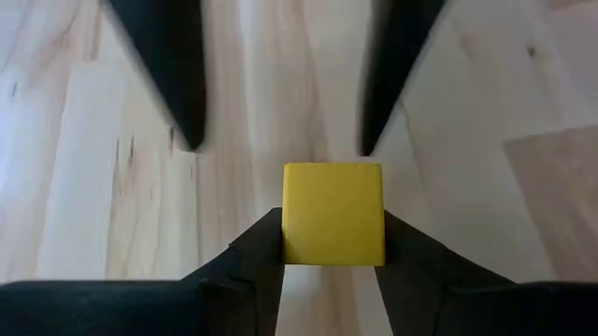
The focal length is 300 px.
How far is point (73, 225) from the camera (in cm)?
17.6
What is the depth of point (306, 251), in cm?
8.5
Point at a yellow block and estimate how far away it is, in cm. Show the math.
Pixel: (334, 214)
Edges: (333, 162), (333, 265)
Apparent span = 265 - 162 = 103 px
Physical span ≈ 3.0 cm
Depth = focal length · physical span / apparent span = 300 · 3.0 / 103 = 8.7 cm
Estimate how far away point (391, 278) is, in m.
0.08
